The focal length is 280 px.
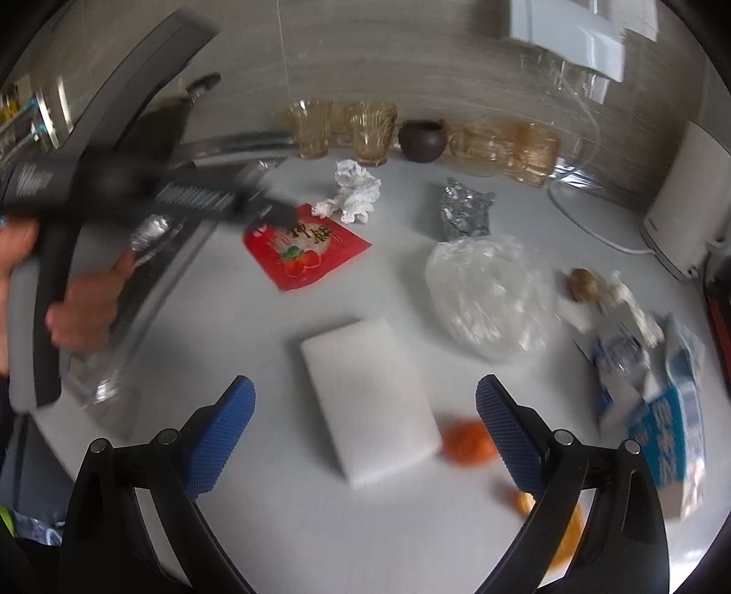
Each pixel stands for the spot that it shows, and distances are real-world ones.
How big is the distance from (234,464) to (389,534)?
109 mm

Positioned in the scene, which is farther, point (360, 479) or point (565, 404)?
point (565, 404)

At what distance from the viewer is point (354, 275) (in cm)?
24.8

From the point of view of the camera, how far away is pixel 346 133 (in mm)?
386

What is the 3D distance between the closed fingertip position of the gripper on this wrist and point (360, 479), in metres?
0.06

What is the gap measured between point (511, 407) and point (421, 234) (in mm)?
225

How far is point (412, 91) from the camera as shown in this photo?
1.121 feet

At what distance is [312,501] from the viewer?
0.14m

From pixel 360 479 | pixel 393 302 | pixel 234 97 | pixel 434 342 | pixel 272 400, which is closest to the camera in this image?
pixel 360 479

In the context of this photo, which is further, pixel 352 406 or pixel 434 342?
pixel 434 342

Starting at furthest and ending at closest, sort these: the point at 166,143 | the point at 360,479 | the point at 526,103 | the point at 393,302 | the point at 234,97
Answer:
the point at 234,97, the point at 526,103, the point at 166,143, the point at 393,302, the point at 360,479

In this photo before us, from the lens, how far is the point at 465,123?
33.2cm

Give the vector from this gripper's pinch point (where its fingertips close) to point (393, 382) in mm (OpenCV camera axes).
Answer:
(17, 13, 38)

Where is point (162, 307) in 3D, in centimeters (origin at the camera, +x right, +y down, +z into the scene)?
(-20.7, 0.7, 23.4)

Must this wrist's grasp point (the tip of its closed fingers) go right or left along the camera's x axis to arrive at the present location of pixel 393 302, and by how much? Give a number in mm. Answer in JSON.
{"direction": "right", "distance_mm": 22}

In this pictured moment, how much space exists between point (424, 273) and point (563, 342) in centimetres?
14.1

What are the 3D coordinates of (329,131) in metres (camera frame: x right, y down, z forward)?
(-0.055, -0.265, 0.381)

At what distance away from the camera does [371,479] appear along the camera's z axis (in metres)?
0.14

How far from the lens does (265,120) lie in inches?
16.48

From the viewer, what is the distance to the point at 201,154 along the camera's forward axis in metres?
0.47

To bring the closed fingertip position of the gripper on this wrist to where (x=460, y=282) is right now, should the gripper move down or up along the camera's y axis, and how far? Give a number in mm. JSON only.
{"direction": "up", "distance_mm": 50}

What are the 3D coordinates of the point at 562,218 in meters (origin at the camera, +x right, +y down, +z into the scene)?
(0.271, -0.113, 0.305)

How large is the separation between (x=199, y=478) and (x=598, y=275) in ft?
1.23

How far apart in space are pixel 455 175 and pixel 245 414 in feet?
1.28

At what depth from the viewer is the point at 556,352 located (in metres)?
0.19

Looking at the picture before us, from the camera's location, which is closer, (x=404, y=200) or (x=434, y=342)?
(x=434, y=342)

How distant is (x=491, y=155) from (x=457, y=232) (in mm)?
170
